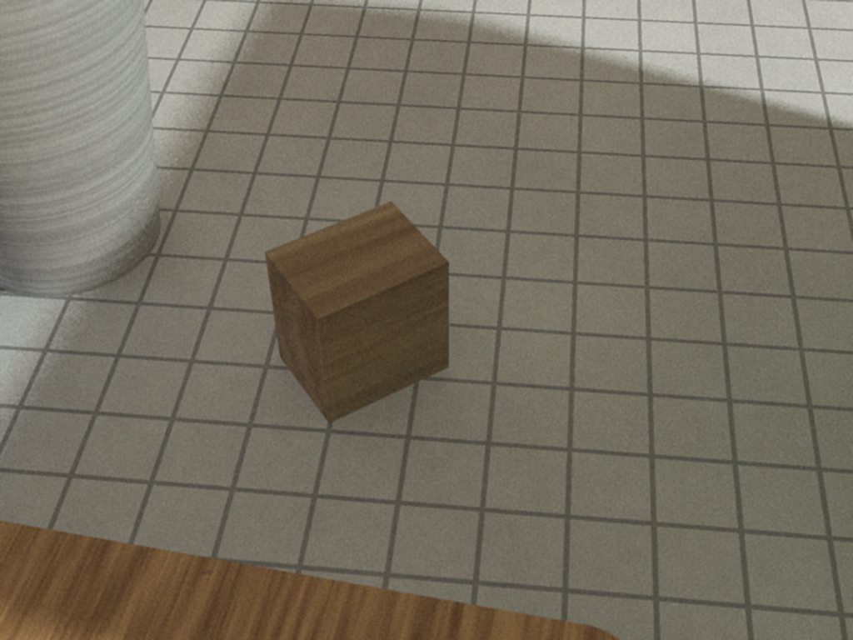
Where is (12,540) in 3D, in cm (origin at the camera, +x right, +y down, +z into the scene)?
(-9.1, 4.9, 26.6)

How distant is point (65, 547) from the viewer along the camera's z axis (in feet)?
0.87

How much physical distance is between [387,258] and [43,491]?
0.10 m

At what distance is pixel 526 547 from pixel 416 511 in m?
0.03

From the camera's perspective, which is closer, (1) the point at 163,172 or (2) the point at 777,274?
(2) the point at 777,274

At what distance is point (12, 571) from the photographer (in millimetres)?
260

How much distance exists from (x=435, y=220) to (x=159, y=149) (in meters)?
0.09

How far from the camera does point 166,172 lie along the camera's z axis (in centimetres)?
35.7

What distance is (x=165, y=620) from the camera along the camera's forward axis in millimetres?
251

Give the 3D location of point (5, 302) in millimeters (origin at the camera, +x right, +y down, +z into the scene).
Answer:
(-112, -5, 319)

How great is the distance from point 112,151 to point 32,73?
34 millimetres

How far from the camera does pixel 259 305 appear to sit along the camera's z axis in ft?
1.04

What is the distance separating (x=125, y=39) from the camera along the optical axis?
0.920 ft

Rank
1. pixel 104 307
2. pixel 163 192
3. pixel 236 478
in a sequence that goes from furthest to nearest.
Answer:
pixel 163 192, pixel 104 307, pixel 236 478

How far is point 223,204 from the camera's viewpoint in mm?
347

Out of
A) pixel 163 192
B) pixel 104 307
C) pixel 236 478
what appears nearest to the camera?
pixel 236 478

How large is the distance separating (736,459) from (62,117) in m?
0.17

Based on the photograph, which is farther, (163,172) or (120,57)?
(163,172)

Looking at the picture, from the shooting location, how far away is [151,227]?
0.33 m

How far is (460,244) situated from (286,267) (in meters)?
0.07

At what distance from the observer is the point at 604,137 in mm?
367

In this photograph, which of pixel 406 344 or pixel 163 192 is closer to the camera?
pixel 406 344

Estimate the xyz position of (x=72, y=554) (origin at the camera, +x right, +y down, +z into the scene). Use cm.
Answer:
(-7.7, 5.1, 26.3)
